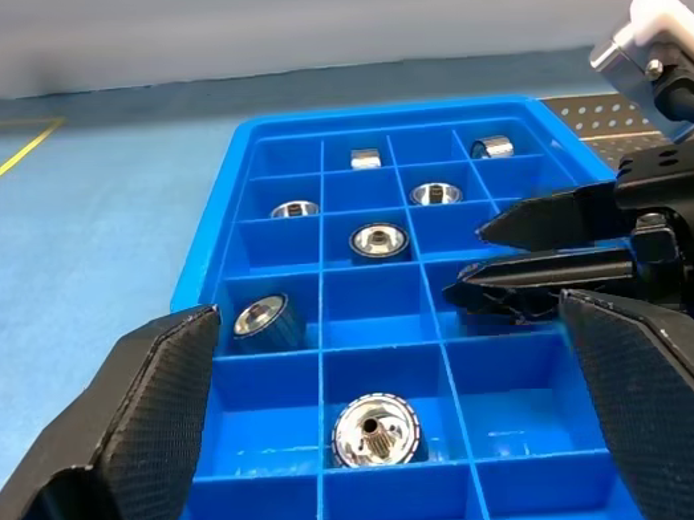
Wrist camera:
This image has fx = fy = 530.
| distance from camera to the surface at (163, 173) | 0.486 metres |
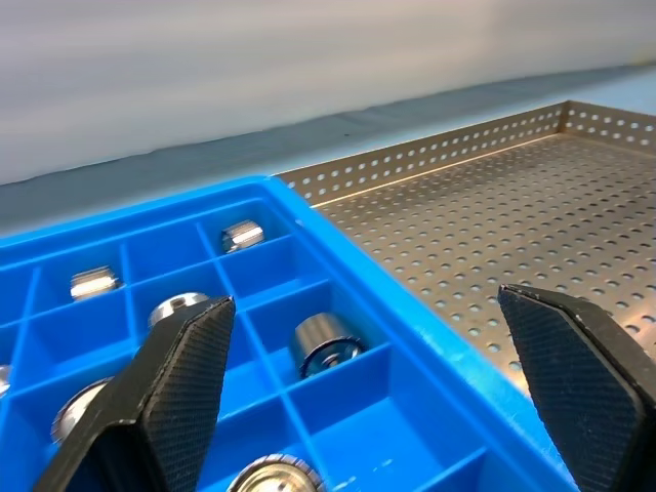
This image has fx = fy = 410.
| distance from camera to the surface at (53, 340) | 0.224 metres |
